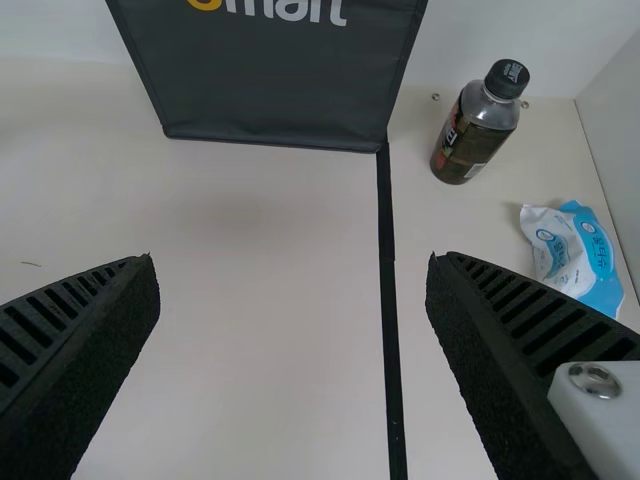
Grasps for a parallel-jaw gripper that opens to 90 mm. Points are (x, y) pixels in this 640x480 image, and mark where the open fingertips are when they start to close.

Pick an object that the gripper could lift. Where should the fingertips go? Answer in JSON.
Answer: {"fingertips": [[457, 82], [536, 110]]}

